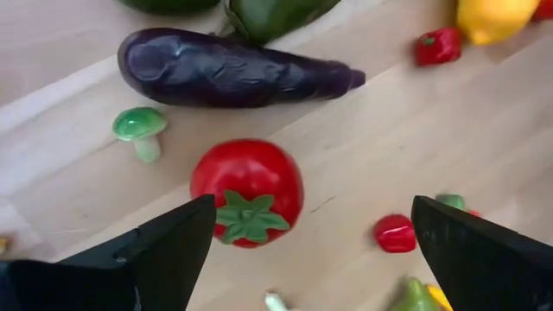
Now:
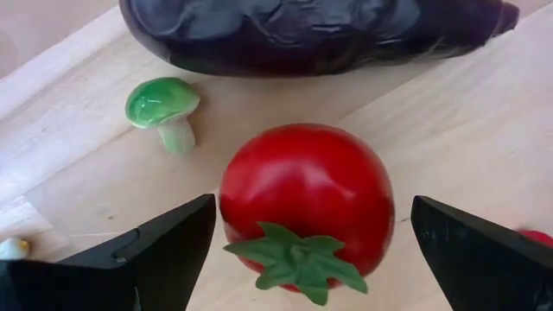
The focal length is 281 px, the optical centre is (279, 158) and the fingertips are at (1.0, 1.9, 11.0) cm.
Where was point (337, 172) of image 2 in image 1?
[269, 166]
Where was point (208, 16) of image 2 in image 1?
[179, 71]
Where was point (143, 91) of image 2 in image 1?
[126, 115]
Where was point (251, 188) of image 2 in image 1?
[214, 177]
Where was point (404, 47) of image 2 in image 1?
[297, 93]
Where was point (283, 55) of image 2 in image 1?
[225, 95]
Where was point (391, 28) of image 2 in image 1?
[288, 82]
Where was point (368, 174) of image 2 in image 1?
[288, 168]
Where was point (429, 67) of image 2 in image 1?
[318, 105]
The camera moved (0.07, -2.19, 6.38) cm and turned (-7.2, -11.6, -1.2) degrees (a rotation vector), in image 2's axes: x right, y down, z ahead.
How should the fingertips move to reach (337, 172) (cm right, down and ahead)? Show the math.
In image 1: (269, 166)
Lens distortion: small
Without the rotation = (269, 166) rotated by (7.2, 11.6, 1.2) degrees = (327, 131)
Parallax in y = 131 - 172 = -41 px
Pixels from centre = 131 - 158 = -27 px
Depth = (focal length × move down - pixels from centre × move ahead) / parallax = (281 × (-2.19) - (-27) × 6.38) / (-41) = (-615.39 - (-172.26)) / (-41) = -443.13 / (-41) = 10.8 cm
Right of the camera = (x - centre x) × depth / focal length = (337 - 279) × 10.8 / 281 = 2.2 cm
Down from the camera = (y - centre y) × depth / focal length = (172 - 158) × 10.8 / 281 = 0.5 cm
Offset = (right, down, depth) - fingertips = (2.2, 0.5, 10.8) - (1.0, 1.9, 11.0) = (1.2, -1.4, -0.2) cm
Between the fingers? maybe
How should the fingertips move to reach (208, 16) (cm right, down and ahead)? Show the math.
In image 1: (179, 71)
Lens distortion: small
Without the rotation = (179, 71) rotated by (7.2, 11.6, 1.2) degrees = (239, 34)
Parallax in x = 239 - 208 = 31 px
Pixels from centre = 239 - 279 = -40 px
Depth = (focal length × move right - pixels from centre × move ahead) / parallax = (281 × 0.07 - (-40) × 6.38) / 31 = (19.67 - (-255.2)) / 31 = 274.87 / 31 = 8.9 cm
Right of the camera = (x - centre x) × depth / focal length = (208 - 279) × 8.9 / 281 = -2.2 cm
Down from the camera = (y - centre y) × depth / focal length = (16 - 158) × 8.9 / 281 = -4.5 cm
Offset = (right, down, depth) - fingertips = (-2.2, -4.5, 8.9) - (1.0, 1.9, 11.0) = (-3.2, -6.4, -2.1) cm
Between the fingers? no
